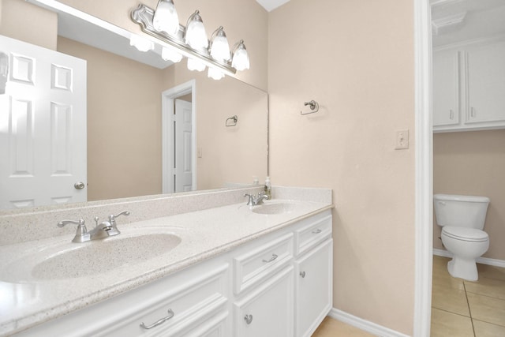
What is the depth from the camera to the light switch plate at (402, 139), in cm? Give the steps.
Edges: (401, 130), (401, 149)
Real span across the line of sight ≈ 11.7 cm
Span in pixels = 149 - 130 = 19 px
Focal length ≈ 230 px
Distance from the camera = focal length × real span / span in pixels = 230 × 11.7 / 19 = 141.6 cm
